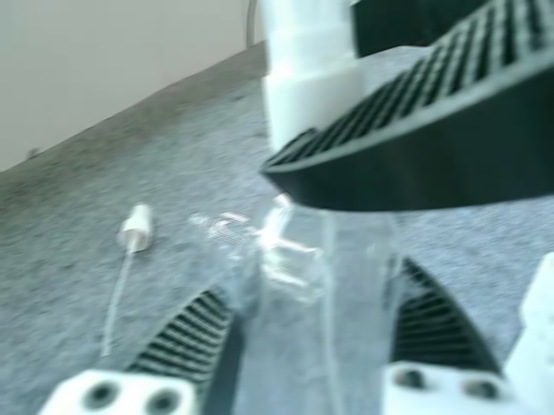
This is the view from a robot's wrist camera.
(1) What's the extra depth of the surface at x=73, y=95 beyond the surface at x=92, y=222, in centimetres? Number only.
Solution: 12
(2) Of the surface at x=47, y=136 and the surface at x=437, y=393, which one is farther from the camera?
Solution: surface at x=47, y=136
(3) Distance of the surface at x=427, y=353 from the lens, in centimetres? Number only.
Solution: 8
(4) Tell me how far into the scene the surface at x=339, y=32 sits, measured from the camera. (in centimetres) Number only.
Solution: 8
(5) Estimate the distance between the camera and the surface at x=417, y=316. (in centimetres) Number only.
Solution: 9
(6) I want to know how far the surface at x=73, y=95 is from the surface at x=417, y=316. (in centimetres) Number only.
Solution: 48
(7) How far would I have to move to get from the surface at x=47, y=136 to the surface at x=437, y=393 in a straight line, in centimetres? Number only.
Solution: 50
